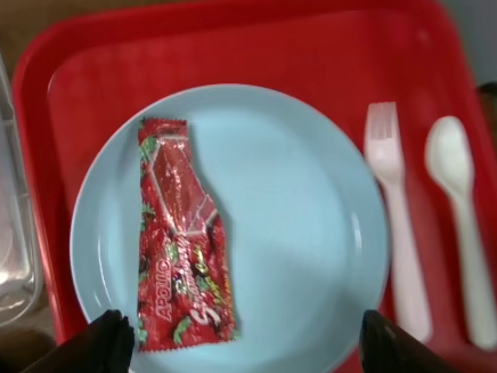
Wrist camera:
- Does the red wrapper measure less than 94 mm from side to side? Format: JSON
- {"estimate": true}
- Work out how long the red wrapper is. (in mm) Format: JSON
- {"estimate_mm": 130}
- Find the distance between the red wrapper and the camera. (in mm) Format: JSON
- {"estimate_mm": 212}
